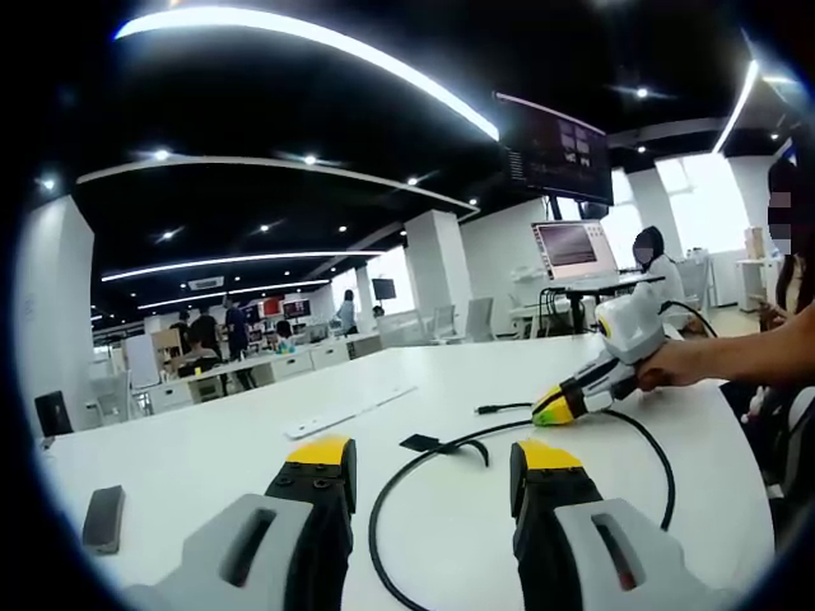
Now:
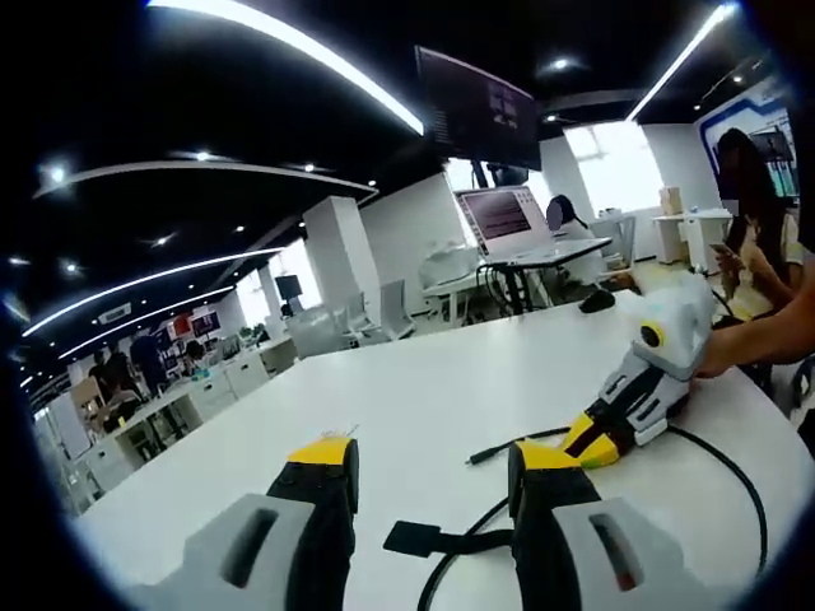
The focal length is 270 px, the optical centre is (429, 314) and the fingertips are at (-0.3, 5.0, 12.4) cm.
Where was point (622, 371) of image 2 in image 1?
[595, 360]
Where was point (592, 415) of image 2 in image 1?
[562, 386]
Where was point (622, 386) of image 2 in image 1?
[590, 369]
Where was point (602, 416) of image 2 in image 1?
[567, 387]
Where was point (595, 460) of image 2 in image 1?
[552, 417]
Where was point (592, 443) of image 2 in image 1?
[552, 403]
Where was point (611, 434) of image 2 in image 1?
[569, 399]
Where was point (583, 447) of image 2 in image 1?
[545, 405]
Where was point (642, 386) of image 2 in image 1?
[602, 370]
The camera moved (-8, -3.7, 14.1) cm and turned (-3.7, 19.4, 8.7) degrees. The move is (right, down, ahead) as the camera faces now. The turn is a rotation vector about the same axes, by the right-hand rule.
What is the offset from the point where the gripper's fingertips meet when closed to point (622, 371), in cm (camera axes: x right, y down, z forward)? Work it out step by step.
Match in image 1: (595, 360)
Lens distortion: too large to triangulate
Depth ≈ 21.0 cm
Right of the camera ≈ 18.9 cm
Down from the camera ≈ 5.6 cm
From the fingertips = (right, down, depth) − fingertips = (18.9, 5.6, 21.0) − (-0.3, 5.0, 12.4) = (19.2, 0.6, 8.6) cm
Would closing now pinch that exact spot? no
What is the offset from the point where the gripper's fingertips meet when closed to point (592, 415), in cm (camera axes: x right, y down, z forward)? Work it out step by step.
Match in image 1: (562, 386)
Lens distortion: too large to triangulate
Depth ≈ 20.2 cm
Right of the camera ≈ 15.1 cm
Down from the camera ≈ 9.3 cm
From the fingertips = (right, down, depth) − fingertips = (15.1, 9.3, 20.2) − (-0.3, 5.0, 12.4) = (15.4, 4.3, 7.8) cm
Would closing now pinch that exact spot? no
